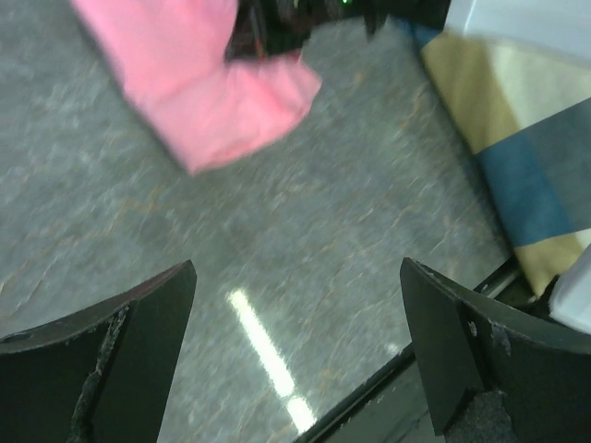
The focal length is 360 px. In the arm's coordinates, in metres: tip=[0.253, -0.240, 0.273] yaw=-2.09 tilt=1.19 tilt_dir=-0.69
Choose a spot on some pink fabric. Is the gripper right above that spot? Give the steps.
Pink fabric: pixel (214, 111)
Spot straight below the gripper: (203, 303)
Gap right in the image ≈ -0.008 m (measured parallel to the ground, though from here the point appears right of the landing spot)
Gap up in the image ≈ 0.211 m
Image right, in the arm's axes = (cos(yaw), sin(yaw)) = (cos(-2.09), sin(-2.09)) = (-0.496, -0.868)
Image up, in the arm's axes = (-sin(yaw), cos(yaw)) = (0.868, -0.496)
Move = gap right × image right + gap up × image up = -0.008 × (-0.496, -0.868) + 0.211 × (0.868, -0.496) = (0.187, -0.098) m
New position = tip + move = (0.253, -0.240) + (0.187, -0.098) = (0.440, -0.338) m
Distance to move = √(0.187² + (-0.098)²) = 0.211 m
Lined up (within 0.02 m)? 0.211 ≥ 0.02, so no
